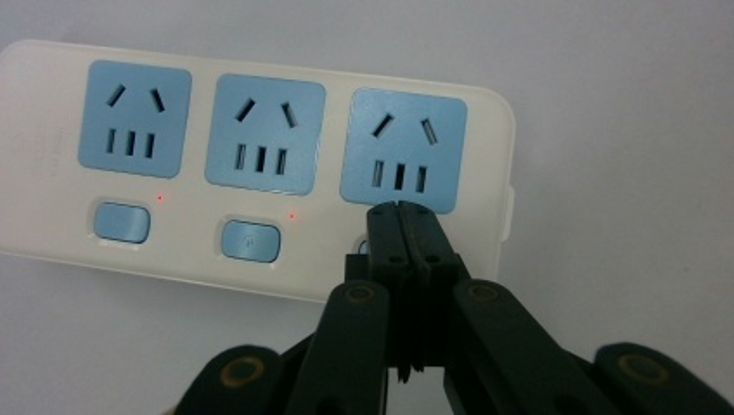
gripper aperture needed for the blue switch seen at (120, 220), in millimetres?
11 mm.
